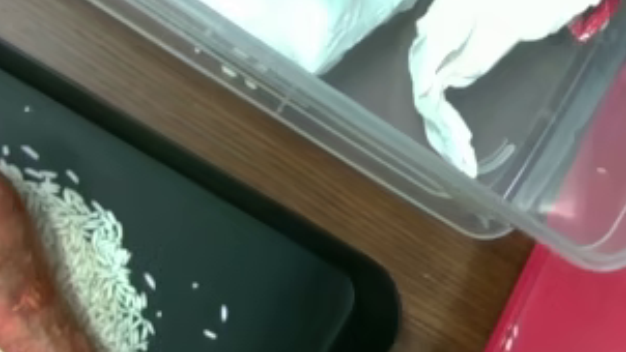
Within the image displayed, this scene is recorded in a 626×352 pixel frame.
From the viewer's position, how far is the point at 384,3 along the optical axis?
26.3 centimetres

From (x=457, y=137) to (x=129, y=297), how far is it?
14.8 cm

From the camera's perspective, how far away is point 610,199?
0.228 meters

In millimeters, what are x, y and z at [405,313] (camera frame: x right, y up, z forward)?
(42, -63, 300)

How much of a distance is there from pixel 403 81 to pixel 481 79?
37 mm

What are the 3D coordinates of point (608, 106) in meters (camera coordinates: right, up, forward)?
(0.134, 0.032, 0.291)

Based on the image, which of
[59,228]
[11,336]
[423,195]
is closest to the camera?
[11,336]

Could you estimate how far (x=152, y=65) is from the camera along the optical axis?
28.3 cm

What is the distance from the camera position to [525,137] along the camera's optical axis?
300 mm

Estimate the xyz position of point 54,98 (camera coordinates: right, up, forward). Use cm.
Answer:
(-9.6, 2.9, 27.8)

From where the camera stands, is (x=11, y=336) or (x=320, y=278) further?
(x=320, y=278)

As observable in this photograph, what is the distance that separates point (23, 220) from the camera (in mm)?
252

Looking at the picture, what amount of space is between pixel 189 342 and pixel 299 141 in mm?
95

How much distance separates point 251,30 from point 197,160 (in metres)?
0.058

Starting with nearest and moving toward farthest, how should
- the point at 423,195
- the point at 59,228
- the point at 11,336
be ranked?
the point at 11,336, the point at 59,228, the point at 423,195

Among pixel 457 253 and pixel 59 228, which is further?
pixel 457 253

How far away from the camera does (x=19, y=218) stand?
250 mm

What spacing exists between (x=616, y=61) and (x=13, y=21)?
25.0 centimetres

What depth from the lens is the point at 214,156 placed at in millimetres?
287

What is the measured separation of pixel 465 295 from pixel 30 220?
18.0cm

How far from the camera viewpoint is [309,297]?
29.3 centimetres

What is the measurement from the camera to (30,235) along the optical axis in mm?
253
